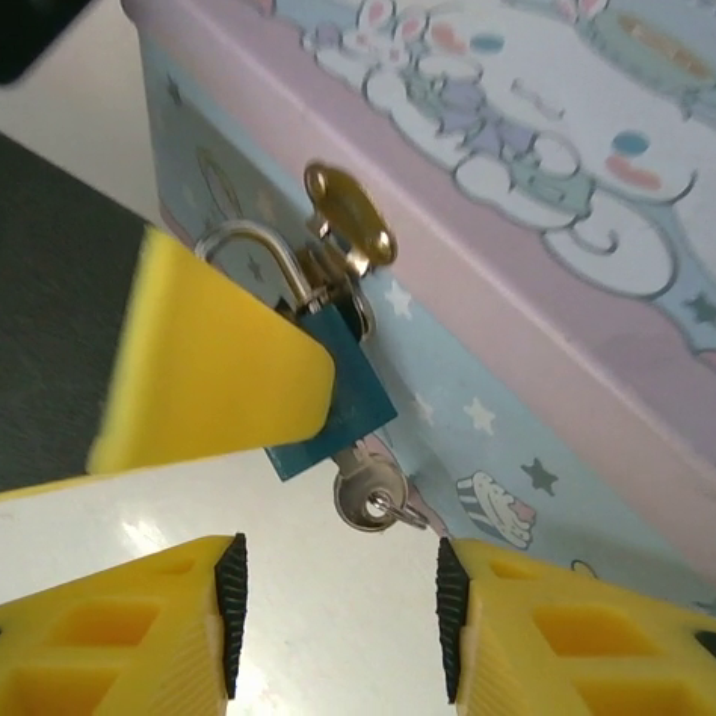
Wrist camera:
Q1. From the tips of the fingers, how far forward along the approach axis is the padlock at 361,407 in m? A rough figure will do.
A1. 0.02 meters

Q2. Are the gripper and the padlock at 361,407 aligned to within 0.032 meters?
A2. yep

